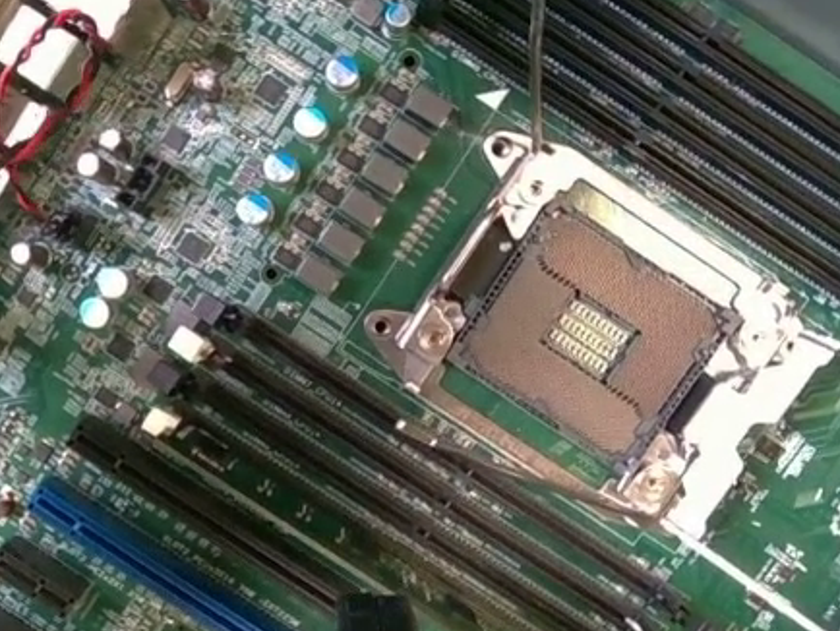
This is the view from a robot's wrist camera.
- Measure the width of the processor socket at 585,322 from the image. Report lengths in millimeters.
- Just about 59 millimeters.
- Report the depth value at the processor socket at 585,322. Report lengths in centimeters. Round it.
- That's 20 centimeters.
